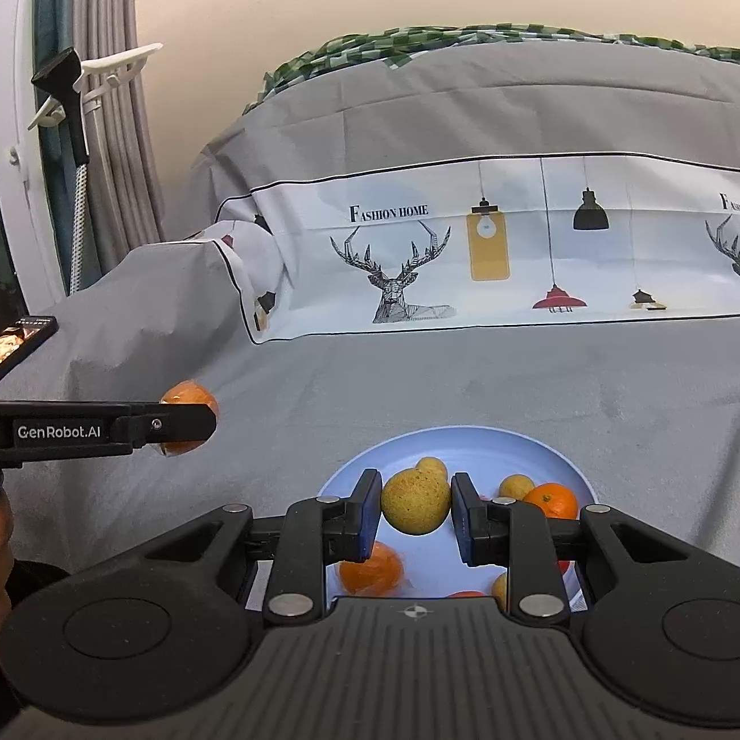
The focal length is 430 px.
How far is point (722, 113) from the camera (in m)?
0.471
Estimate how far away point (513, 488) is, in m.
0.292
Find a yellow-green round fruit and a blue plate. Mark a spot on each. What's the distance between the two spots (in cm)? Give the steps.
Yellow-green round fruit: pixel (416, 497), depth ≈ 12.6 cm
Blue plate: pixel (485, 453), depth ≈ 34.0 cm
Difference in the image plane ≈ 6.1 cm
Depth difference = 34.0 - 12.6 = 21.4 cm
Total distance = √(difference in the image plane² + depth difference²) = √(6.1² + 21.4²) = 22.3 cm
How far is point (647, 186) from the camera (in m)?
0.545
